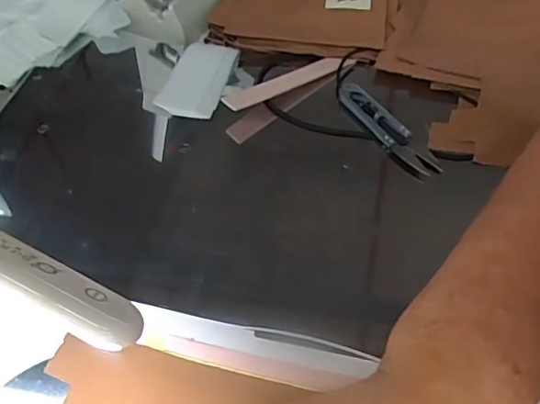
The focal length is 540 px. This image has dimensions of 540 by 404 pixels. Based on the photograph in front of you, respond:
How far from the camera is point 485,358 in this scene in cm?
23.0

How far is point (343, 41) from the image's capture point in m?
0.47

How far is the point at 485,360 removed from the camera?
0.23 metres

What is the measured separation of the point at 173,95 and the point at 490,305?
297 mm

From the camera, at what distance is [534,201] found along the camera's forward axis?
268 mm

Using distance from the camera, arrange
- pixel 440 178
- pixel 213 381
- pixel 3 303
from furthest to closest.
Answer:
pixel 440 178 → pixel 213 381 → pixel 3 303

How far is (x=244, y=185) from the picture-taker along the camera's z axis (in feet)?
1.39

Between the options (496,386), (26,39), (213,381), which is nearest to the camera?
(496,386)

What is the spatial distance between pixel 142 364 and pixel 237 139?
0.646 feet

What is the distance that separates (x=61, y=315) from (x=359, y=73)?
347 millimetres

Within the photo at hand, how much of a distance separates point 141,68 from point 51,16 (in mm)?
96

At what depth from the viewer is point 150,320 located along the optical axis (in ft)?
1.05

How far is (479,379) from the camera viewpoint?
0.23 metres

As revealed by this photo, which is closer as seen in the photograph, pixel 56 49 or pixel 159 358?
pixel 159 358

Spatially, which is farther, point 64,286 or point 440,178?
point 440,178

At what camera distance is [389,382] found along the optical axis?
236 millimetres

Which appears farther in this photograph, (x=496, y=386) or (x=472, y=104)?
(x=472, y=104)

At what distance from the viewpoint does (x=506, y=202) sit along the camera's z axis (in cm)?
27.9

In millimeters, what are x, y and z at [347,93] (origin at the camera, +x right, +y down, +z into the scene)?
(61, -86, 430)

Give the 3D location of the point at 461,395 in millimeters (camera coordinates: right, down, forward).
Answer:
(79, 80, 225)

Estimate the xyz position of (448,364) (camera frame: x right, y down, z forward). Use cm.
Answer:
(7.6, 6.9, 23.1)

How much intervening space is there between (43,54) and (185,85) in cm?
13.5

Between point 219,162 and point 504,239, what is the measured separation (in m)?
0.23
